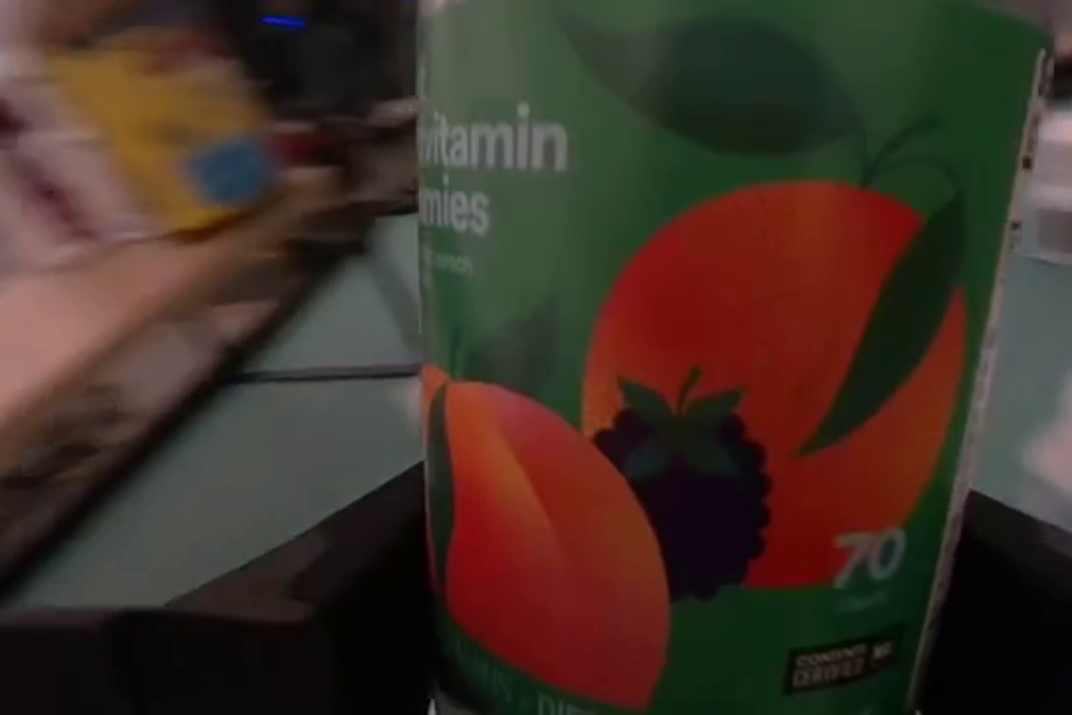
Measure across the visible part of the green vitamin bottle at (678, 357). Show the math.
True size ~ 5.5 cm
Edge pixels: (425, 357), (985, 357)
Size in the image = 985 - 425 = 560 px
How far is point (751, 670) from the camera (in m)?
0.060
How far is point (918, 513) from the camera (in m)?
0.061
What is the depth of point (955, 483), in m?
0.063
